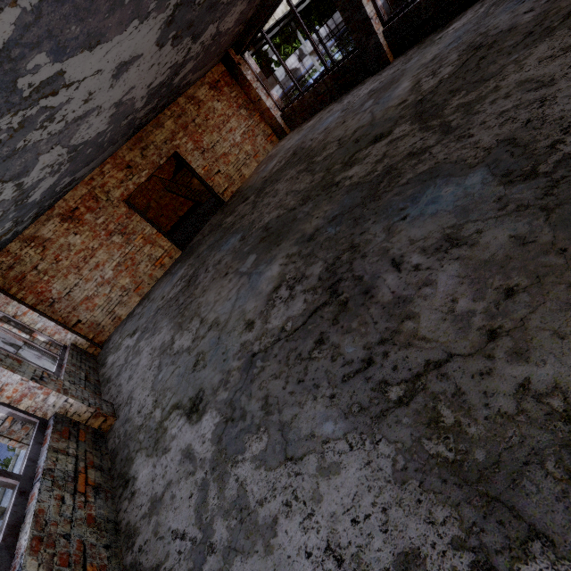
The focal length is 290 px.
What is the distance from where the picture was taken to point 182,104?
9.26 metres

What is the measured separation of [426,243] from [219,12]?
22.9 ft

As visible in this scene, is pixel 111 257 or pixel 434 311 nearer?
pixel 434 311

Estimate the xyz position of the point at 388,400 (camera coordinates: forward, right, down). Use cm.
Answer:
(165, 59, 66)

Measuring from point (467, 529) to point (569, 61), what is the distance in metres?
3.80

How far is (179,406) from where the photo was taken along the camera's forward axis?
3127 millimetres

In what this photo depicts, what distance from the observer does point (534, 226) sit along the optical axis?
1753mm

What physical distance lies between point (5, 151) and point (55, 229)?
453cm

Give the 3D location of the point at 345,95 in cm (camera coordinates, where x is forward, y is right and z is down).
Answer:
(841, 177, -559)

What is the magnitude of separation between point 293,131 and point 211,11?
5357mm

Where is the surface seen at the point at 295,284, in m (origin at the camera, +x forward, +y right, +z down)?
(3.20, 0.11, -0.01)

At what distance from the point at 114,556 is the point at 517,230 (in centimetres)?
370

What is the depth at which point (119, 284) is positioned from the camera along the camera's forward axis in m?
8.41

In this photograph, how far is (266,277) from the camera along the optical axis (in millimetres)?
3836

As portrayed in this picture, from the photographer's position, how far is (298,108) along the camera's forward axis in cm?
999

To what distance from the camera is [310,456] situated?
1.74 metres

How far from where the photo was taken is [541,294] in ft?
4.85

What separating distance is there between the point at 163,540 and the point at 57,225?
8278 millimetres

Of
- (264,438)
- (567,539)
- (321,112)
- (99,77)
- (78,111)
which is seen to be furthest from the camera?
(321,112)

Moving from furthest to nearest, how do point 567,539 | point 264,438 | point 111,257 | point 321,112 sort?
point 321,112 → point 111,257 → point 264,438 → point 567,539

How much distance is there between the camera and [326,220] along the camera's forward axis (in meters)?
3.73

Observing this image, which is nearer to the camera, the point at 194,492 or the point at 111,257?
the point at 194,492
